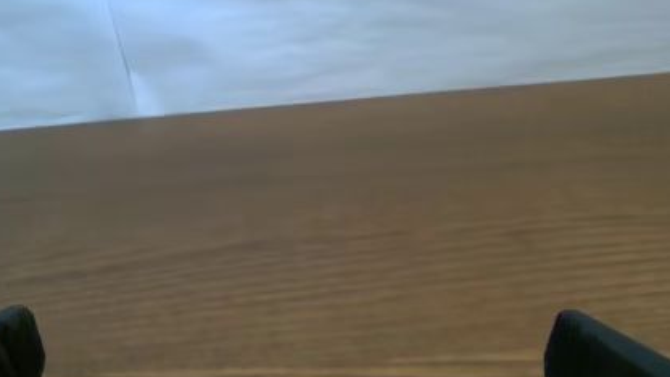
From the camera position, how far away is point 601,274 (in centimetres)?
36.1

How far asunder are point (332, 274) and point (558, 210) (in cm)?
18.5

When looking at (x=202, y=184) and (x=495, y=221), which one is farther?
(x=202, y=184)

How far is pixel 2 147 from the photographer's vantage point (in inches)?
23.19

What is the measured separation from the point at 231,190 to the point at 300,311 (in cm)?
16.9

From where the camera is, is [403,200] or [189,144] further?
[189,144]

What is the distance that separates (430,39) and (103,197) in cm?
38.9

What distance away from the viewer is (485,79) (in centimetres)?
62.7

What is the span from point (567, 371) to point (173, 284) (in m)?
0.326

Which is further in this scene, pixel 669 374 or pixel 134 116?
pixel 134 116

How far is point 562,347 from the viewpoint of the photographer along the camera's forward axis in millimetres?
95

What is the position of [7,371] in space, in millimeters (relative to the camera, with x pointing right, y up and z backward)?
(-56, -31, -86)

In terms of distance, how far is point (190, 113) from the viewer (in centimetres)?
62.9

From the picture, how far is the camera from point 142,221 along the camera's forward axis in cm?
44.6

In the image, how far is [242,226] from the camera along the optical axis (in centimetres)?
43.2

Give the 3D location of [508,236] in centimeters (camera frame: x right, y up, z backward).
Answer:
(12.6, -3.5, -40.0)

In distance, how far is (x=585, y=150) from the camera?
0.497 metres

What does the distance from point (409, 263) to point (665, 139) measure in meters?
0.293

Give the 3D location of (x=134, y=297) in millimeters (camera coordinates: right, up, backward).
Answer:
(-143, -78, -367)

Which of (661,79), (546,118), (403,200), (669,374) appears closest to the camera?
(669,374)

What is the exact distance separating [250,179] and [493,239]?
222 mm

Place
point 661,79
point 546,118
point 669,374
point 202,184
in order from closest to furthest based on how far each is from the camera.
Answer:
point 669,374 → point 202,184 → point 546,118 → point 661,79

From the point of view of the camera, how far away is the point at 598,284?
355mm
